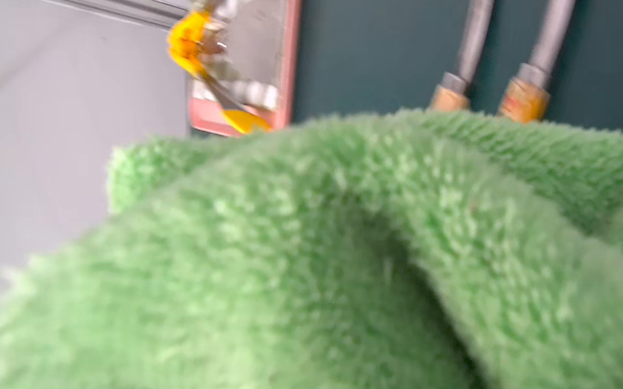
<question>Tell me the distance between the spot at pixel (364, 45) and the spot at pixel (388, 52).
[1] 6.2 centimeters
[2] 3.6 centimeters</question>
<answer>2</answer>
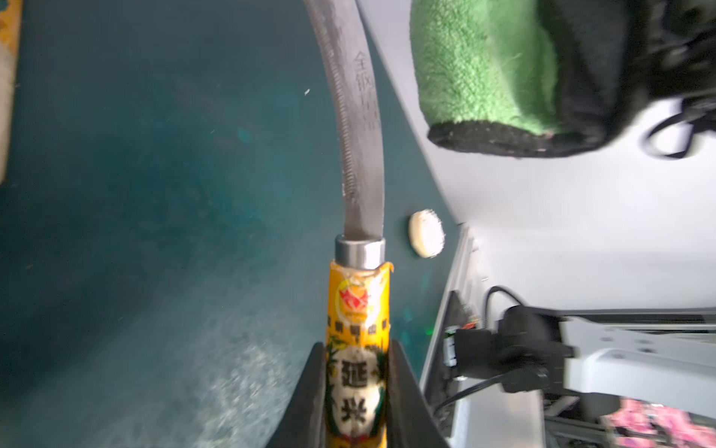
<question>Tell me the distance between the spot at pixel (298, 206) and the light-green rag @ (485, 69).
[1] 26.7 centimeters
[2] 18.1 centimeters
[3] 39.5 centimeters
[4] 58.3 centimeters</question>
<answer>2</answer>
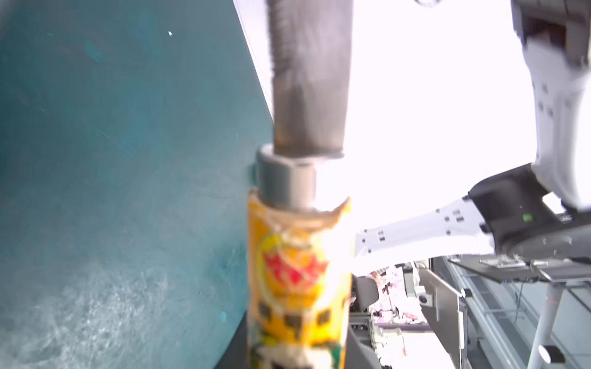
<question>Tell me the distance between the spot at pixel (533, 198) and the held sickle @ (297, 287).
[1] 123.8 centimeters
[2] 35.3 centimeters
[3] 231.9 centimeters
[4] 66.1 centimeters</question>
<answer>2</answer>
